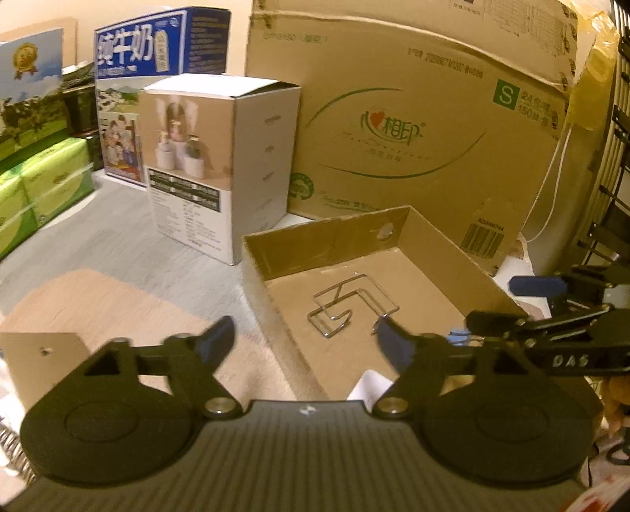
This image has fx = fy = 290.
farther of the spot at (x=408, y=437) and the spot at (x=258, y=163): the spot at (x=258, y=163)
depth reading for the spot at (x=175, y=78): 26.0 cm
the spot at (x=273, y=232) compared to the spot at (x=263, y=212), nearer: the spot at (x=273, y=232)
